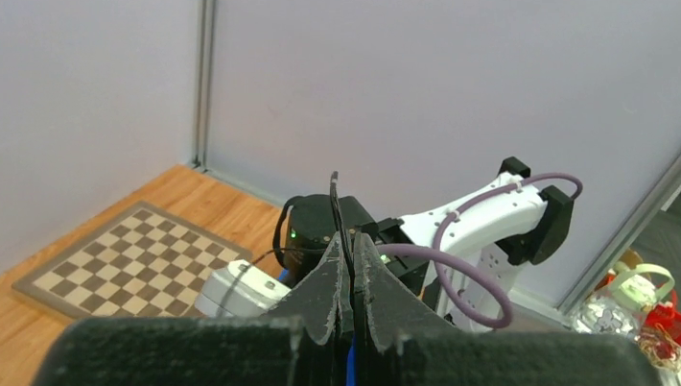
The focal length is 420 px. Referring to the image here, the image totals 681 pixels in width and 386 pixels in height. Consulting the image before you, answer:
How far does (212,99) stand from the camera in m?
1.072

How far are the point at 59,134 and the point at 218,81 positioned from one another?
0.399 metres

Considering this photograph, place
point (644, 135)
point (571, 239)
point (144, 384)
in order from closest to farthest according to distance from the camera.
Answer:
point (144, 384), point (644, 135), point (571, 239)

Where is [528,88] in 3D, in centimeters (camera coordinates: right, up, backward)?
(37.1, 20.5, -79.8)

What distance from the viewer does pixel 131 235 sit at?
2.764ft

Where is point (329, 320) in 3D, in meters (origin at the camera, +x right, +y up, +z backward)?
(-0.002, -0.023, -0.075)

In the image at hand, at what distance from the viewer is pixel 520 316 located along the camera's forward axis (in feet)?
3.089

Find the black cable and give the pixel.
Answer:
[333,196]

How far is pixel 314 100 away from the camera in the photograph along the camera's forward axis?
97.4 cm

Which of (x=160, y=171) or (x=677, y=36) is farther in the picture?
(x=160, y=171)

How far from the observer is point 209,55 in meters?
1.002

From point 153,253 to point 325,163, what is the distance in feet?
1.449

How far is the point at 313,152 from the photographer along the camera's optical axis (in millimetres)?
1043

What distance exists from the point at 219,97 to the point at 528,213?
2.755 feet

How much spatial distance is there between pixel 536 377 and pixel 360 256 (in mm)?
82

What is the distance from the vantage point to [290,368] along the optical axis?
1.32 inches

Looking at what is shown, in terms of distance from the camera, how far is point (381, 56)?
0.871 m

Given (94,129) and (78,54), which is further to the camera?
(94,129)
